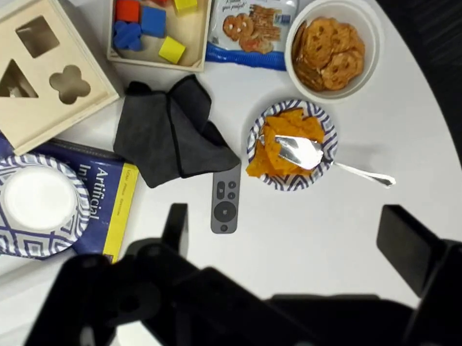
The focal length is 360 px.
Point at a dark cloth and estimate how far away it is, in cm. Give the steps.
Location: (160, 138)
Endpoints: (161, 90), (182, 177)
Size in the image = √((182 - 161)² + (177 - 90)²) = 89 px
Actual size ≈ 13.7 cm
Depth = focal length · actual size / size in the image = 360 · 13.7 / 89 = 55.4 cm
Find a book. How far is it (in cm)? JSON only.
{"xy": [122, 208], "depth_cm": 55.2}
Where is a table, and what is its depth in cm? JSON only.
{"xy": [303, 218], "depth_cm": 64.7}
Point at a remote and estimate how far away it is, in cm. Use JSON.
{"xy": [224, 204], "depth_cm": 61.3}
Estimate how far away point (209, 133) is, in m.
0.569
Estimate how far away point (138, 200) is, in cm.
59.6
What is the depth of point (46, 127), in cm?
42.3
